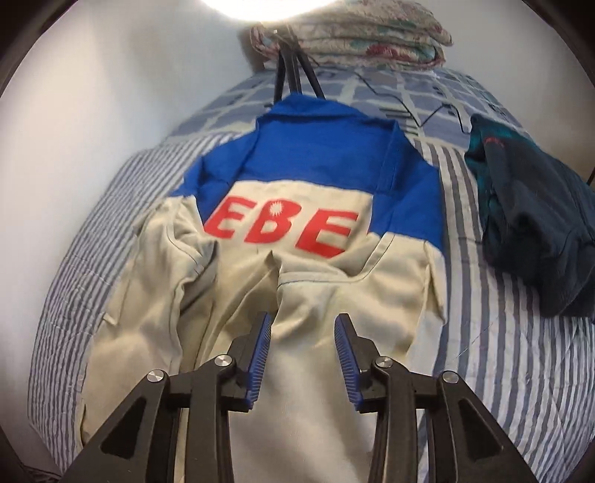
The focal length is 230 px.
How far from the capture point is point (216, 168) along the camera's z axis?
271 millimetres

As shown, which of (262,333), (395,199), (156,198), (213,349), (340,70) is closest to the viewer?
(262,333)

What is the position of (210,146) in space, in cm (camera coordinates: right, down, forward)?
(-15.5, -19.5, 34.7)

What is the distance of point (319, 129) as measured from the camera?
0.292m

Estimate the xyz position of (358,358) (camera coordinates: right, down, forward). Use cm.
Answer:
(2.3, 3.9, 8.0)

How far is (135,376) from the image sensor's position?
0.145m

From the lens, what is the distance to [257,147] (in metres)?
0.297

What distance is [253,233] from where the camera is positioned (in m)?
0.208

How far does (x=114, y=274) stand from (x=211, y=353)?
0.694ft

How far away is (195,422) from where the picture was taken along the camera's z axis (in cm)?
4.6

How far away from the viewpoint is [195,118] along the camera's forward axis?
501mm

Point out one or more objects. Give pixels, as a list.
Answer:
- jacket (298, 305)

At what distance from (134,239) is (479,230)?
433mm

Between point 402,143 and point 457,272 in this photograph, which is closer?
point 457,272

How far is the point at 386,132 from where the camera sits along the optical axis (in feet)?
0.849

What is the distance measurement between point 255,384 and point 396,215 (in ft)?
0.556

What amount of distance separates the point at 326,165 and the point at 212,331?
0.696ft

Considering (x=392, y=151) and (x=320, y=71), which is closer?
(x=392, y=151)
